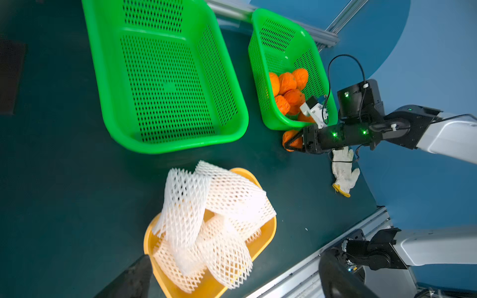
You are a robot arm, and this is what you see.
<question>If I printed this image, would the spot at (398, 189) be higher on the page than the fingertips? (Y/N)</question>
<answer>Y.</answer>
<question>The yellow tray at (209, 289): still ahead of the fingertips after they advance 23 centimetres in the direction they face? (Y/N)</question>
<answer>N</answer>
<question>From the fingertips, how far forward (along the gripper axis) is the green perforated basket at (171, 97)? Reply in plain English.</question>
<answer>35.3 centimetres ahead.</answer>
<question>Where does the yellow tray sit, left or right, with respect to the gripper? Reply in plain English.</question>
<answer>Looks like left.</answer>
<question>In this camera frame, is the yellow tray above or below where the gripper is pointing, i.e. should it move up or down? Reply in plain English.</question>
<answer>Move the hand down.</answer>
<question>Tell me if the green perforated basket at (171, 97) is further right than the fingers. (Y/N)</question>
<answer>N</answer>
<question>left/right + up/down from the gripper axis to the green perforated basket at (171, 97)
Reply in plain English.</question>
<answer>It's 15.2 centimetres left and 3.2 centimetres up in the gripper's frame.</answer>
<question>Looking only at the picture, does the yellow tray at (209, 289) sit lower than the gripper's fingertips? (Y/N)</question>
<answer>Y.</answer>
